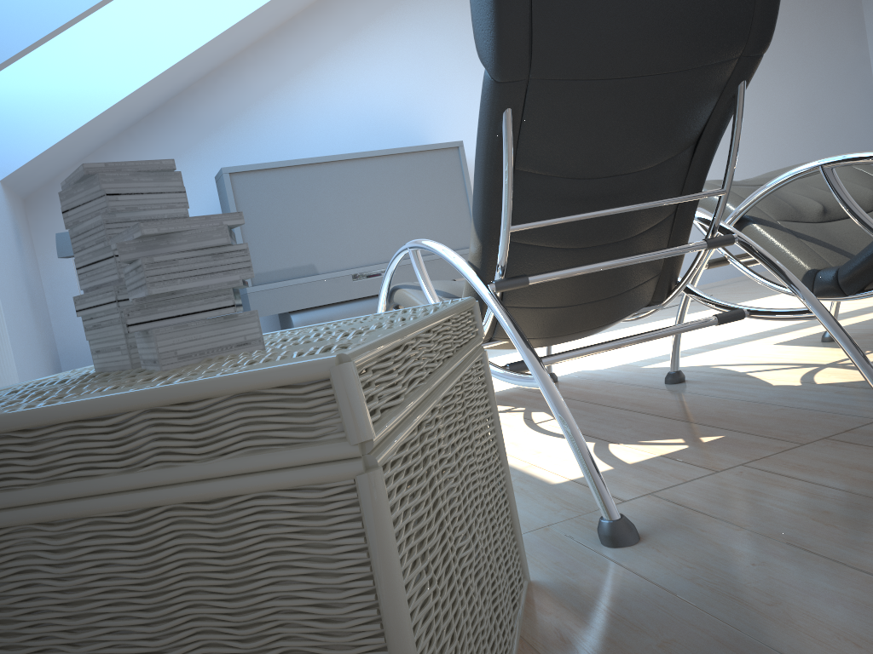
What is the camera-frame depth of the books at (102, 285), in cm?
114.2
